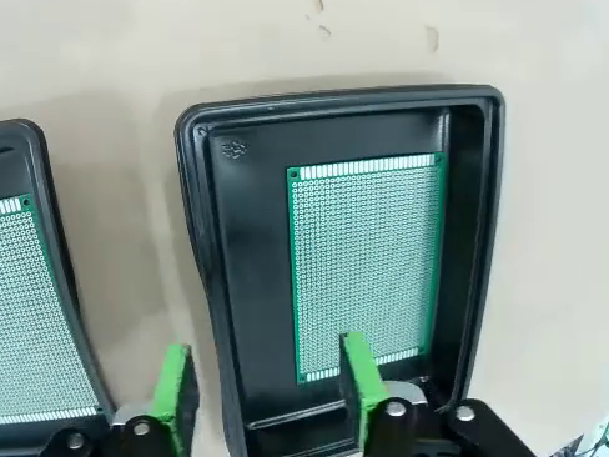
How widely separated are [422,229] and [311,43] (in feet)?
0.351

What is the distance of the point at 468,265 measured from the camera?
21.5 centimetres

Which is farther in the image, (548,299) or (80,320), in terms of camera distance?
(548,299)

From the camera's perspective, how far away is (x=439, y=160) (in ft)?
0.701

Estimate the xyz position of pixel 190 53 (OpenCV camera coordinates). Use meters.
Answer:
(-0.044, -0.068, 0.163)

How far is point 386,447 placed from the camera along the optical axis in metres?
0.093

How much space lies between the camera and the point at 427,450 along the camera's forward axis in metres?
0.098

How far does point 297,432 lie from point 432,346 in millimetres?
93

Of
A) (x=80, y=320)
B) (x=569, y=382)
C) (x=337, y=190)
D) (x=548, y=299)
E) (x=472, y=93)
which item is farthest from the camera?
(x=569, y=382)

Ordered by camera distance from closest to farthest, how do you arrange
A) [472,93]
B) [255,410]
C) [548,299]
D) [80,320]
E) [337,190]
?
[80,320] → [472,93] → [337,190] → [255,410] → [548,299]

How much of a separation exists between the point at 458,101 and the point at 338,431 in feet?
0.595

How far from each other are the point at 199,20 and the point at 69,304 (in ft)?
0.392

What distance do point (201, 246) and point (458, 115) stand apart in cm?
12.9

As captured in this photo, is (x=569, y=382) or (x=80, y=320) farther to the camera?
(x=569, y=382)

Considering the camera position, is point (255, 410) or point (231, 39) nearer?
point (231, 39)

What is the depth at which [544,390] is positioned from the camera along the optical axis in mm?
334

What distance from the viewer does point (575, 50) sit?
223 mm

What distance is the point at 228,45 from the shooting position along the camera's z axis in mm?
167

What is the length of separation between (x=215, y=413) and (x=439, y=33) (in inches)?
8.88

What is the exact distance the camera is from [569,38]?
21.9cm

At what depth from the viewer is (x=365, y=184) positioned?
0.206 m

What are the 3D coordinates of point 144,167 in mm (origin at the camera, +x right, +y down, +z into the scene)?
(-64, -25, 173)

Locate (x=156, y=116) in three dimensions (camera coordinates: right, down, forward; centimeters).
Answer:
(-5.8, -4.4, 16.8)
